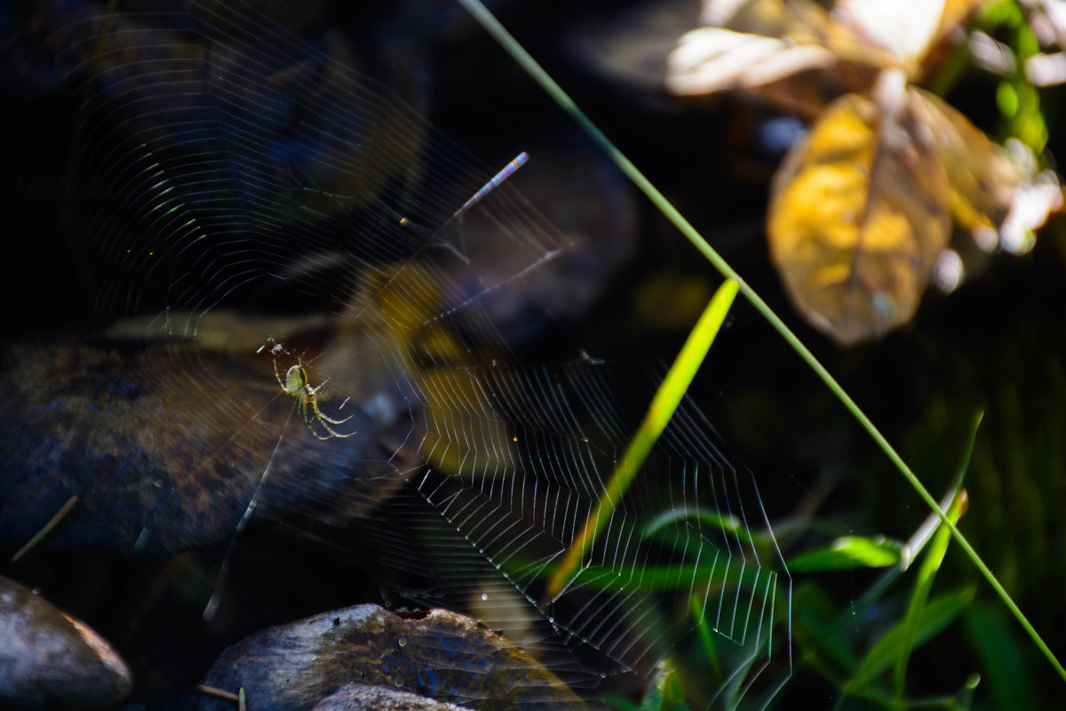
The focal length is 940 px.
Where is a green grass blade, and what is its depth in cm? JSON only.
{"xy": [648, 431], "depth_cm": 19.0}
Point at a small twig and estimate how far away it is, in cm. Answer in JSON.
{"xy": [46, 528], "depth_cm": 19.2}
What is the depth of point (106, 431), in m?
0.208
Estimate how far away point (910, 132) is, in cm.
24.5
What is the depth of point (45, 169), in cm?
21.8
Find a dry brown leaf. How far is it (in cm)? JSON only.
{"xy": [857, 220], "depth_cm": 22.7}
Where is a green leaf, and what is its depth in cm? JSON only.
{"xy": [897, 639], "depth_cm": 19.5}
